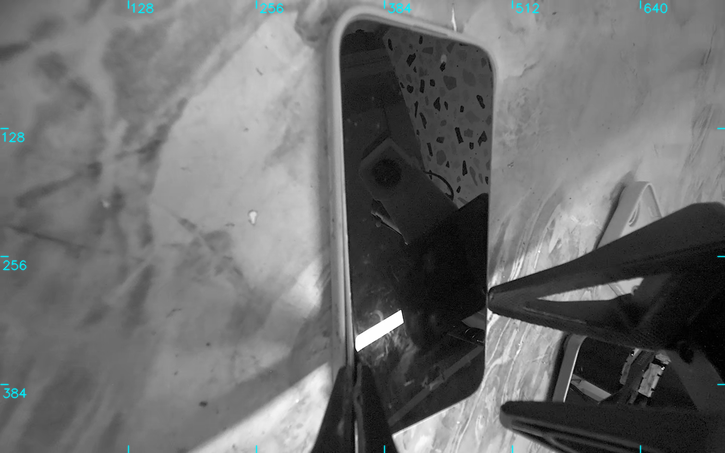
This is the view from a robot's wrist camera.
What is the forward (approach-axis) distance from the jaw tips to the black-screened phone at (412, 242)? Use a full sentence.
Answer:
The gripper's remaining advance to be level with the black-screened phone at (412, 242) is 3.1 centimeters.
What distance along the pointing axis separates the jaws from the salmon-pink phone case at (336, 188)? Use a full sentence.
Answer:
Ignoring sideways offset, the salmon-pink phone case at (336, 188) is ahead of the fingertips along the gripper's axis by 2.9 centimeters.
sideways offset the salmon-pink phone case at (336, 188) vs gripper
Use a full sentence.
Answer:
Compared with the fingertips, the salmon-pink phone case at (336, 188) sits off to the side by 0.7 centimeters to the left.
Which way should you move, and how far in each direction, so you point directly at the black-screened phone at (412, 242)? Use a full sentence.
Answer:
Centering the claw on the black-screened phone at (412, 242) means moving it 2.4 centimeters to the right and 3.9 centimeters up.
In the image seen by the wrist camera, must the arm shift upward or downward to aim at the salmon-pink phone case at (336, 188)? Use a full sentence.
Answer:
To face the salmon-pink phone case at (336, 188) head-on, the arm should shift in its camera frame up.
